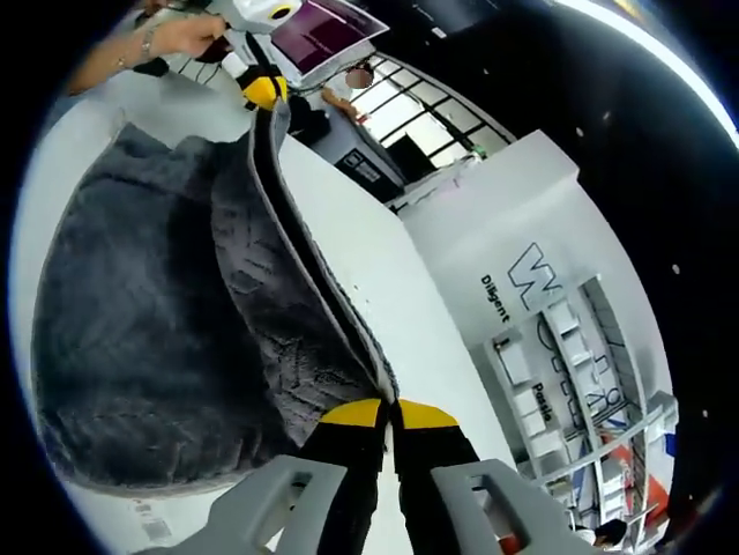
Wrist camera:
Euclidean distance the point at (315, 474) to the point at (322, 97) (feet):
8.5
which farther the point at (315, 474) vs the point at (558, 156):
point at (558, 156)
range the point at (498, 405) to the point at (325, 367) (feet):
8.5
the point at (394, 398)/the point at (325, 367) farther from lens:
point at (325, 367)
